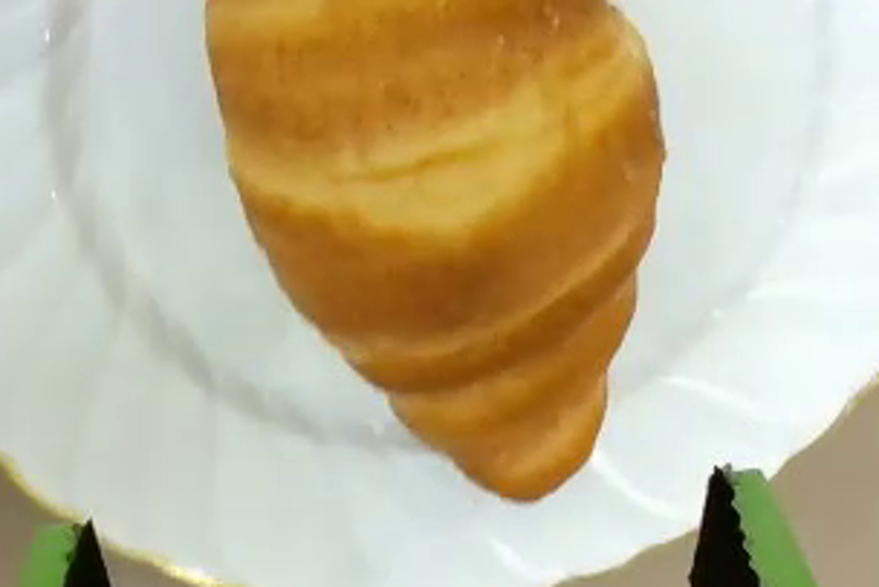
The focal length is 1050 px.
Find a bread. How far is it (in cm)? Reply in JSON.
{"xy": [435, 88], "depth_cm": 14.4}
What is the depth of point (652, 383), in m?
0.212
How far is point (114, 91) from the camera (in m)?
0.180
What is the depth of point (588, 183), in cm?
15.2
